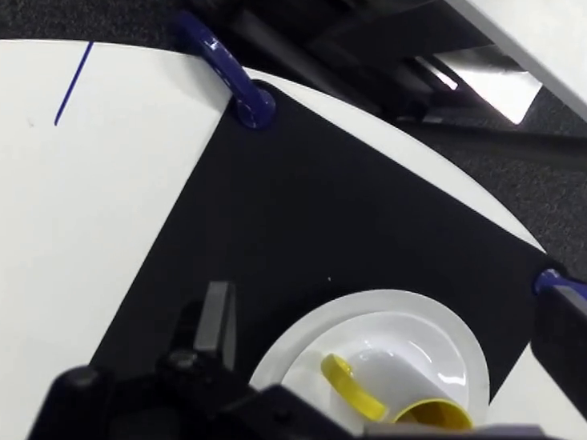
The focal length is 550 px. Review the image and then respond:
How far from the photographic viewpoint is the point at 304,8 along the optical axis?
1044 millimetres

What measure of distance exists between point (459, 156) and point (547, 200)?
28.0 cm

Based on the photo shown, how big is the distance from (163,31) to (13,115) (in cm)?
75.6

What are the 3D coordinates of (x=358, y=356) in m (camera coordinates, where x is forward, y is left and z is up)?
(0.484, -0.057, -0.121)

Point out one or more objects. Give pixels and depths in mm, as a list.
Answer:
- glossy blue clamp [223,66]: 388 mm

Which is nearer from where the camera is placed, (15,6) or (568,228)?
(15,6)

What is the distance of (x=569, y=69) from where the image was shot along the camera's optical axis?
0.477m

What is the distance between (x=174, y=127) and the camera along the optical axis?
417mm

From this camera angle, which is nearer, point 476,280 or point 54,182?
point 54,182

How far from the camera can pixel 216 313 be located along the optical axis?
0.137 meters

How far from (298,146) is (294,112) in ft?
0.088

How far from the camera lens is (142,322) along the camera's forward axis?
1.452 feet

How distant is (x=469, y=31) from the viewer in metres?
0.603

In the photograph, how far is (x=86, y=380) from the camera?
0.105 m

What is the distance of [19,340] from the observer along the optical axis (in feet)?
1.382

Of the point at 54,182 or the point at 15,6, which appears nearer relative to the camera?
the point at 54,182

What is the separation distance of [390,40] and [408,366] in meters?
0.488

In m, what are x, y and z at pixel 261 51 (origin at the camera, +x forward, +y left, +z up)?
(1.053, 0.062, 0.321)
